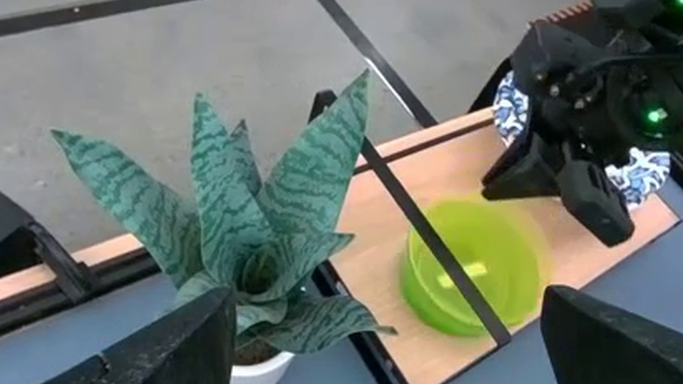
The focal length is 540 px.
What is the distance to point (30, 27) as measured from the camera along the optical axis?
176.4cm

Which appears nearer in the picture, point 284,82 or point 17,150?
point 17,150

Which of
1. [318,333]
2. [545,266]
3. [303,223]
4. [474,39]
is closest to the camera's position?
[318,333]

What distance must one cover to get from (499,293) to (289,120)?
1.42 metres

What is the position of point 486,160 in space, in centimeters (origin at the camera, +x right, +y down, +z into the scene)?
(15.9, -3.4, 59.5)

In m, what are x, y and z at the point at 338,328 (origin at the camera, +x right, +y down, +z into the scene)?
(-0.002, 0.070, 0.275)

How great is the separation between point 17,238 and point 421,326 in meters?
0.57

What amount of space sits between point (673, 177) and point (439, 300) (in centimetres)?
53.2

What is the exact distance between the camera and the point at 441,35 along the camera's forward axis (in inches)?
97.46

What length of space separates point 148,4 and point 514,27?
1728mm

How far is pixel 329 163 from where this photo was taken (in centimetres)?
32.3

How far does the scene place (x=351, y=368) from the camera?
1.512ft

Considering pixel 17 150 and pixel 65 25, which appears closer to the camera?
pixel 17 150

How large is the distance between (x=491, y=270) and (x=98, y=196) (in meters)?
0.35

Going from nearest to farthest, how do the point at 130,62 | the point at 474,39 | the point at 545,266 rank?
the point at 545,266 < the point at 130,62 < the point at 474,39

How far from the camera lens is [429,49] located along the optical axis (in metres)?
2.38

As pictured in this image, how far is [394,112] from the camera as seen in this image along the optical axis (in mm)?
2064

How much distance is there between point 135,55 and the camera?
182.1cm

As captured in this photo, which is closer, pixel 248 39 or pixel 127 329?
pixel 127 329

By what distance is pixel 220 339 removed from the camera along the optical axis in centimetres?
9.2

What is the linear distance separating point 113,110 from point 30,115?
22.5 centimetres

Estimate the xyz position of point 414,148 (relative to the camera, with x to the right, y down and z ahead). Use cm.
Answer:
(8.2, -4.8, 61.1)

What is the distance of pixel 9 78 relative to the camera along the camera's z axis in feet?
5.31
